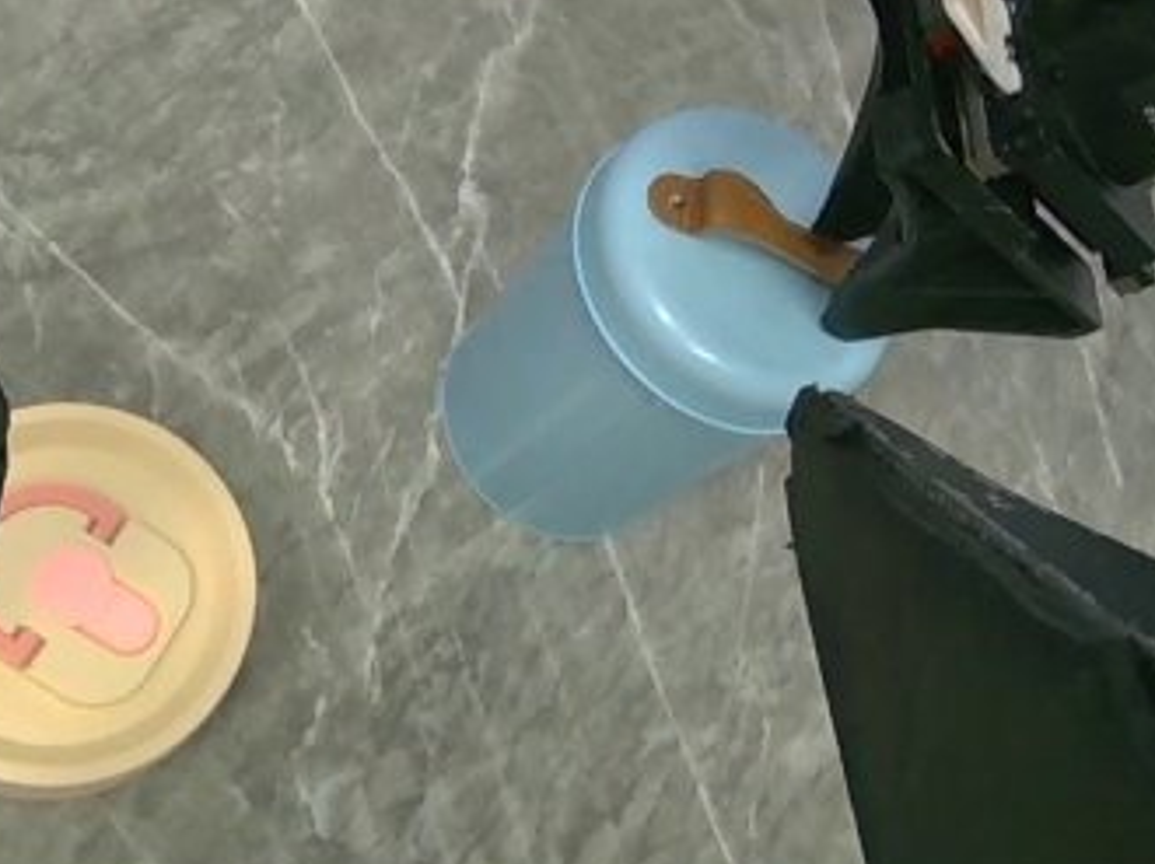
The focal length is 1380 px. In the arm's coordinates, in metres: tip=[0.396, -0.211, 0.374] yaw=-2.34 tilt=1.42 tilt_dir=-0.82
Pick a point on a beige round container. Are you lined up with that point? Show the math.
Beige round container: at (113, 617)
Spot straight below the gripper: (87, 824)
Gap right in the image ≈ -0.006 m
Gap up in the image ≈ 0.050 m
Image right, in the arm's axes = (cos(yaw), sin(yaw)) = (cos(-2.34), sin(-2.34)) = (-0.696, -0.718)
Image up, in the arm's axes = (-sin(yaw), cos(yaw)) = (0.718, -0.696)
Move = gap right * image right + gap up * image up = -0.006 * (-0.696, -0.718) + 0.050 * (0.718, -0.696) = (0.040, -0.030) m
Target = tip + move = (0.396, -0.211) + (0.040, -0.030) = (0.436, -0.241) m
Length of the move = sqrt(0.040^2 + (-0.030)^2) = 0.050 m
Lined up (within 0.02 m)? 0.050 >= 0.02, so no
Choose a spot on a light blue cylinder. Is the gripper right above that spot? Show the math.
Light blue cylinder: at (649, 348)
Spot straight below the gripper: (87, 824)
Gap right in the image ≈ 0.134 m
Gap up in the image ≈ 0.124 m
Image right, in the arm's axes = (cos(yaw), sin(yaw)) = (cos(-2.34), sin(-2.34)) = (-0.696, -0.718)
Image up, in the arm's axes = (-sin(yaw), cos(yaw)) = (0.718, -0.696)
Move = gap right * image right + gap up * image up = 0.134 * (-0.696, -0.718) + 0.124 * (0.718, -0.696) = (-0.004, -0.183) m
Target = tip + move = (0.396, -0.211) + (-0.004, -0.183) = (0.392, -0.394) m
Length of the move = sqrt((-0.004)^2 + (-0.183)^2) = 0.183 m
Lined up (within 0.02 m)? 0.183 >= 0.02, so no
